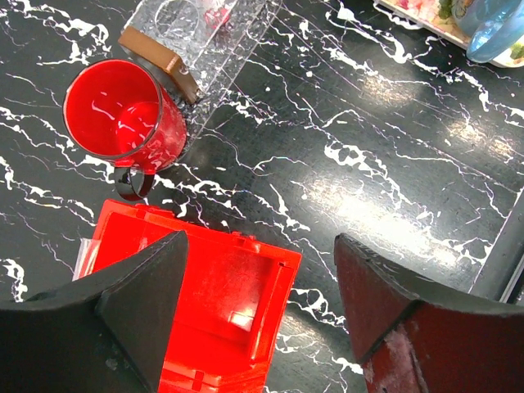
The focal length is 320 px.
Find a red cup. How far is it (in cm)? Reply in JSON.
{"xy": [120, 116], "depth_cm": 33.9}
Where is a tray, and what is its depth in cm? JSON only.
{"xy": [431, 14], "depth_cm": 34.5}
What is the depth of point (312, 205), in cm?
34.2
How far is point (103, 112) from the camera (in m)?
0.314
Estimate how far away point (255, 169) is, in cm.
34.8
